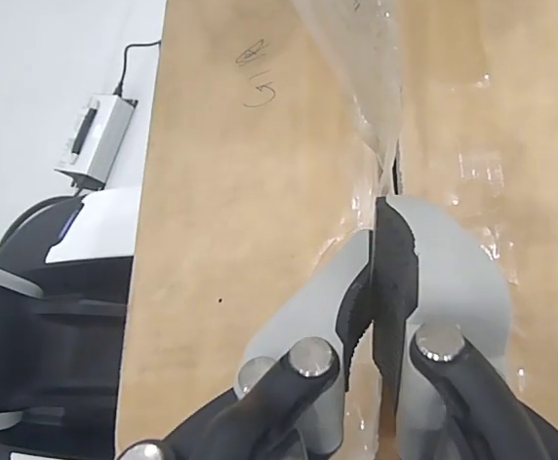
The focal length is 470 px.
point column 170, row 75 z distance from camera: 0.24 metres
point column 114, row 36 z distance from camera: 1.58 metres
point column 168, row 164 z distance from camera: 0.23 metres
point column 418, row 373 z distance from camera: 0.08 metres
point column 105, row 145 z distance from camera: 1.39 metres
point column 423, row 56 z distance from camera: 0.17 metres
